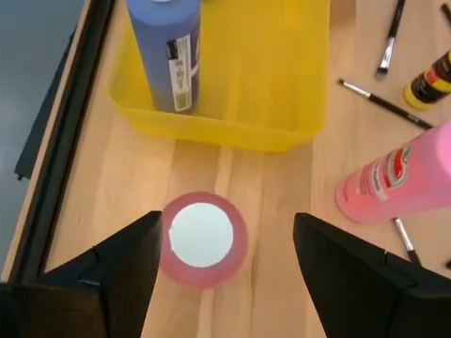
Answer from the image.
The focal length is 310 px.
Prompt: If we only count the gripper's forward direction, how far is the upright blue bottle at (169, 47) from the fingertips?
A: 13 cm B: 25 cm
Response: A

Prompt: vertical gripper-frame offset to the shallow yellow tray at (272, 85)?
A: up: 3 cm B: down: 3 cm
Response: A

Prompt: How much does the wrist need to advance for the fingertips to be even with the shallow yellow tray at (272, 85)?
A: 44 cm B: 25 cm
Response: B

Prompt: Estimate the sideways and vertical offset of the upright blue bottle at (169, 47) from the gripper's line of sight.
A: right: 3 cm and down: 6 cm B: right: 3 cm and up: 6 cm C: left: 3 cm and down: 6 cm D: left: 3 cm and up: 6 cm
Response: D

